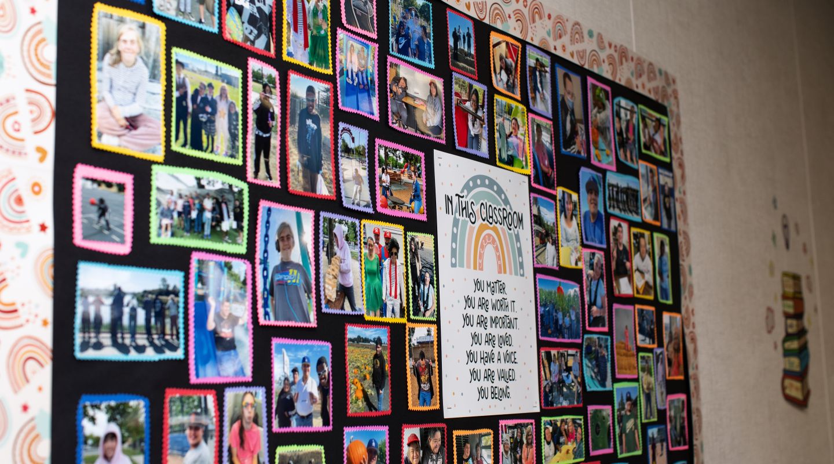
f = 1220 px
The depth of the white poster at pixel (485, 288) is 2161 millimeters.
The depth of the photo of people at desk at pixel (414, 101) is 2078 millimeters.
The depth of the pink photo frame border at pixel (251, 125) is 1805 millimeters.
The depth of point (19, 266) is 1558 millimeters.
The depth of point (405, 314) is 1992 millimeters.
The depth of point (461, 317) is 2094 millimeters.
